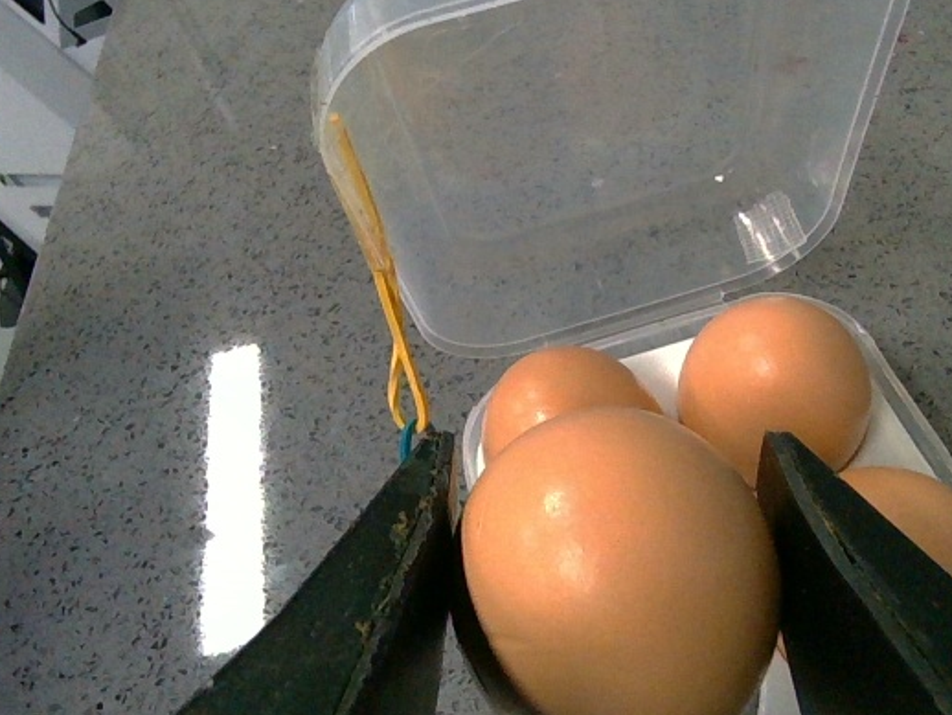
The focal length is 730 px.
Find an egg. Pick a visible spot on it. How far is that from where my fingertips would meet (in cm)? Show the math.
Where the fingertips would meet: pixel (590, 458), depth ≈ 10.0 cm
Egg: pixel (618, 556), depth ≈ 7.7 cm
Forward = object depth − fingertip depth = 7.7 − 10.0 = -2.3 cm
Right of the fingertips ≈ 0.1 cm
Down from the fingertips ≈ 0.5 cm
Straight-line distance = √(forward² + right² + down²) = √((-2.3)² + 0.1² + 0.5²) = 2.4 cm
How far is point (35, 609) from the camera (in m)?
0.203
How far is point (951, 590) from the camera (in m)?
0.069
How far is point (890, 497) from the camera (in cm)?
12.7
